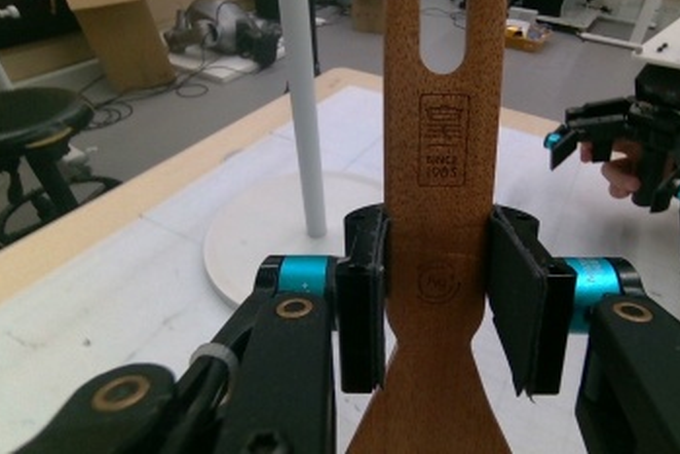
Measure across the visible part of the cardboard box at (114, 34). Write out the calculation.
Real size: about 29.0 cm
Edge pixels: (90, 45), (153, 19)
Size in the image = sqrt((153 - 90)^2 + (45 - 19)^2) = 68 px
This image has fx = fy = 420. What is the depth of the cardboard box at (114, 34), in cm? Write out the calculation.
Distance from the camera = focal length * real size / size in the image = 420 * 29.0 / 68 = 179.1 cm
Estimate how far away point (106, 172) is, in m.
1.538
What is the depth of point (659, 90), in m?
0.364
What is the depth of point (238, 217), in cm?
42.0
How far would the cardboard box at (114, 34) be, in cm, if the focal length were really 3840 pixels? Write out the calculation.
Distance from the camera = focal length * real size / size in the image = 3840 * 29.0 / 68 = 1637.6 cm
